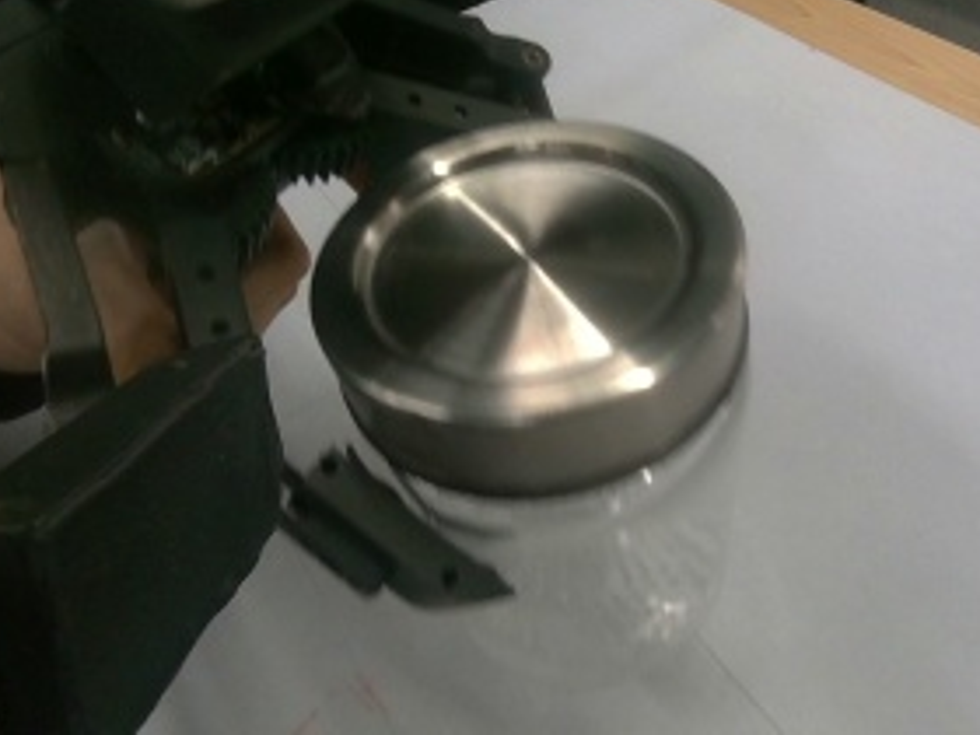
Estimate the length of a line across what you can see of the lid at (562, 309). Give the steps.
Real span ≈ 6.9 cm
Edges: (313, 309), (743, 309)
Span in the image = 743 − 313 = 430 px
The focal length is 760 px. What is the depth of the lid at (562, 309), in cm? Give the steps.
Distance = focal length × real span ÷ span in the image = 760 × 6.9 ÷ 430 = 12.2 cm
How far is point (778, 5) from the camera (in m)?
0.530
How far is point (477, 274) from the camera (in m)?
0.123
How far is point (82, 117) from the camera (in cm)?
12.4
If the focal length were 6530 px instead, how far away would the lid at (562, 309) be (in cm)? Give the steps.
Distance = focal length × real span ÷ span in the image = 6530 × 6.9 ÷ 430 = 104.8 cm
